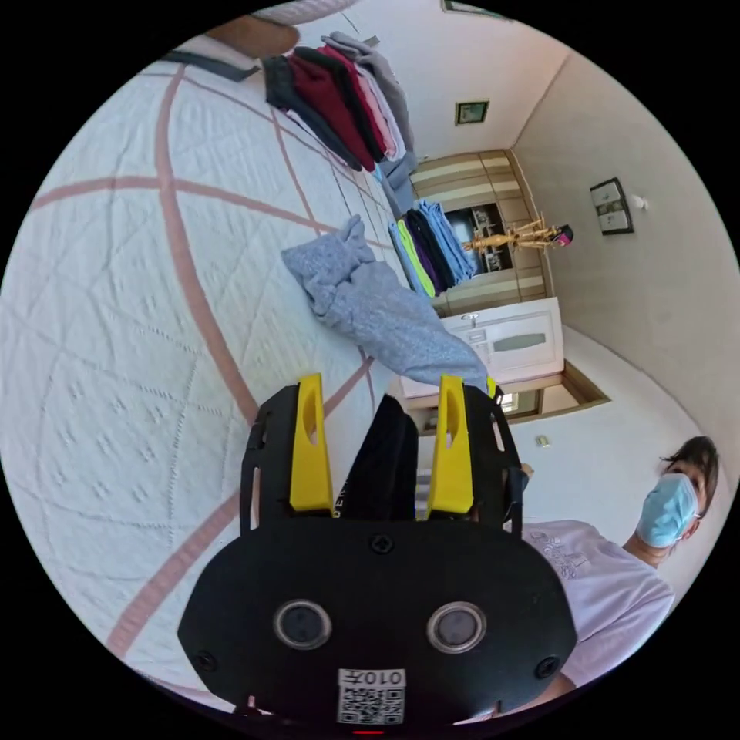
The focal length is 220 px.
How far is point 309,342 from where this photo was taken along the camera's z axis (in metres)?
0.205

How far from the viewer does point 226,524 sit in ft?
0.299

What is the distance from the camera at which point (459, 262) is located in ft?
2.851

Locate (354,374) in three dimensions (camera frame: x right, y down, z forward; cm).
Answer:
(-2.2, -0.5, 28.5)

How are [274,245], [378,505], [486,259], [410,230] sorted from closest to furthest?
[274,245], [378,505], [410,230], [486,259]

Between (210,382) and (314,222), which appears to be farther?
(314,222)

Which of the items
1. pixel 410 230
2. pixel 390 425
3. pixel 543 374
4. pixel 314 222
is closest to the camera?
pixel 314 222

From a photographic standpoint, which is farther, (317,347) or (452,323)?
(452,323)

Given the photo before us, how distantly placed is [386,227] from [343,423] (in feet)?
2.927

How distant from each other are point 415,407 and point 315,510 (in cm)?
328.6

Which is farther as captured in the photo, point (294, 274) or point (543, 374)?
point (543, 374)

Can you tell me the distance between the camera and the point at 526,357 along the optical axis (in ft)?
7.699

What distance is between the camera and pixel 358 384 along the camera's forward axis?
0.291 metres

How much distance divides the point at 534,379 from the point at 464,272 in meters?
2.348

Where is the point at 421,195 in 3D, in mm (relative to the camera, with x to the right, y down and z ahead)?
(929, -3424, 3140)

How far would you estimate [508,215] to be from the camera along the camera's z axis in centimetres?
286.7

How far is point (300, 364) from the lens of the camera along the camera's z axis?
7.40 inches

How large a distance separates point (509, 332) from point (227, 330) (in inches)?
115.07

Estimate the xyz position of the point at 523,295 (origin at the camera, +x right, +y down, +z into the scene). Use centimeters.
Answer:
(299.1, -161.7, 345.3)

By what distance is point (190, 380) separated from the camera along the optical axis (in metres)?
0.094

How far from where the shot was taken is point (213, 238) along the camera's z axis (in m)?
0.111

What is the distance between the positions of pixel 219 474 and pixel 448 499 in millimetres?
119

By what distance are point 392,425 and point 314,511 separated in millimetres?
481
